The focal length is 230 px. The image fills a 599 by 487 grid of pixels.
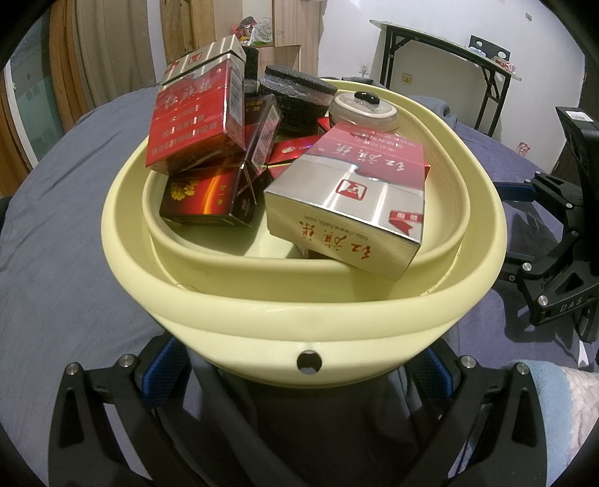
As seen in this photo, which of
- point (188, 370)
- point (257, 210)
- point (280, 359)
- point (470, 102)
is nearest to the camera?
point (280, 359)

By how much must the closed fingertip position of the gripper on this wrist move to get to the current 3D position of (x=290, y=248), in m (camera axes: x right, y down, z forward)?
(-0.003, -0.034, 0.001)

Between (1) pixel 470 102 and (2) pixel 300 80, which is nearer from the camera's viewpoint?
(2) pixel 300 80

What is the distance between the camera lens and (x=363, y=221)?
0.071 meters

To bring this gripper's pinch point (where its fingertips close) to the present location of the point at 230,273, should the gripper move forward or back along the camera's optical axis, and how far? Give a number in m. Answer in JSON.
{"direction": "back", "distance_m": 0.043}

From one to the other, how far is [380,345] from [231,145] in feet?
0.367

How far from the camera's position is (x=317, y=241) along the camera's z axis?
0.279ft

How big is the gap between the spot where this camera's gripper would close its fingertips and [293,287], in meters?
0.045

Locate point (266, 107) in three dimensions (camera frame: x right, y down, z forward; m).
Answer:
(-0.020, -0.092, 0.131)

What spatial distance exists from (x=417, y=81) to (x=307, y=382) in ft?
7.529

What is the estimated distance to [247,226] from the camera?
0.129 meters

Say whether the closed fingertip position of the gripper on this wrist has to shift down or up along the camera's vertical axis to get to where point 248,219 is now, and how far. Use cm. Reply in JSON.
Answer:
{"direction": "up", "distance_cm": 5.0}

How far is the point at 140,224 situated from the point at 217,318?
3.62 inches

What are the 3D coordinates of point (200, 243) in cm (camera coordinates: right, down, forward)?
(-5.8, -0.2, 13.0)

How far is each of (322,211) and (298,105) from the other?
0.135m

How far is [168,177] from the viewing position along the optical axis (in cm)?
13.7

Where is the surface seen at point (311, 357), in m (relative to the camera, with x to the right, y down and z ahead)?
(0.005, 0.035, 0.067)

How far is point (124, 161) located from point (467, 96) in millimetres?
2413

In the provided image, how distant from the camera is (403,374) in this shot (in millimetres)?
90

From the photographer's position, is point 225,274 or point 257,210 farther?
point 257,210

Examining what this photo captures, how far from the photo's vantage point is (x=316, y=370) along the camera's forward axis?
66 mm

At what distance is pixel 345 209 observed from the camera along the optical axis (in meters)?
0.074

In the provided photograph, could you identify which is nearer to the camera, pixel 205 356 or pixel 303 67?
pixel 205 356

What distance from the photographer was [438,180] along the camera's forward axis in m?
0.148

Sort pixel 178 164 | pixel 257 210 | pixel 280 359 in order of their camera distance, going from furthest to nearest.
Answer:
1. pixel 257 210
2. pixel 178 164
3. pixel 280 359

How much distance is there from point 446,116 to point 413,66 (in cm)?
192.0

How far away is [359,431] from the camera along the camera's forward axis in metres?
0.076
